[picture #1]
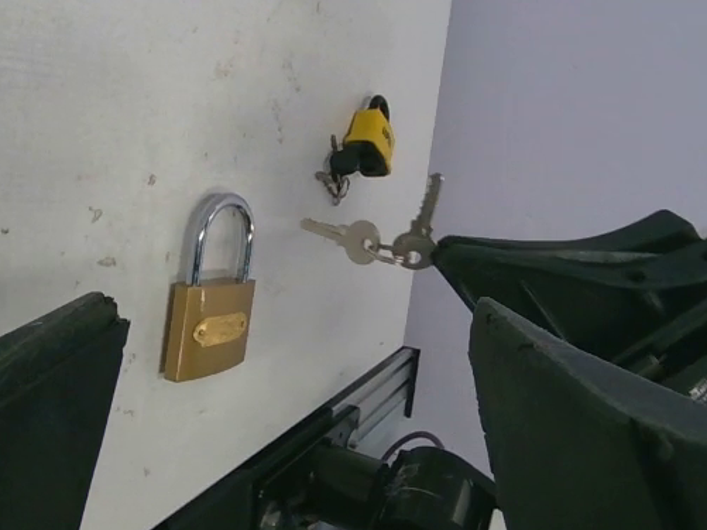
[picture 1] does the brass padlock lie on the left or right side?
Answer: left
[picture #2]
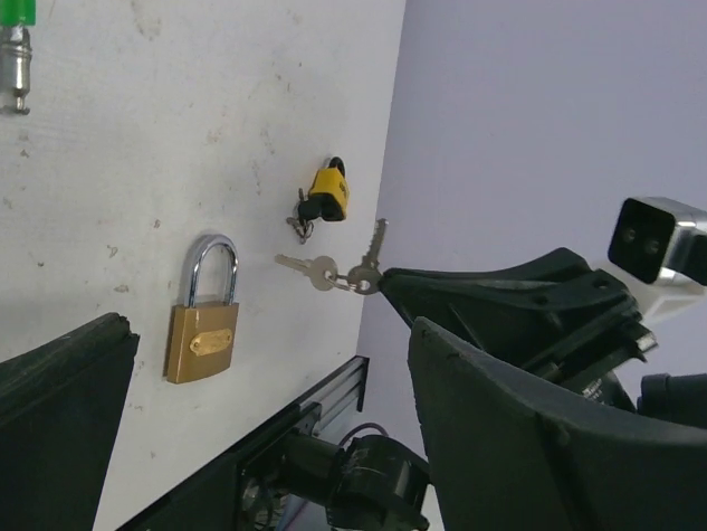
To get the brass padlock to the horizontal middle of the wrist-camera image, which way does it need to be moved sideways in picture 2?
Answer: right
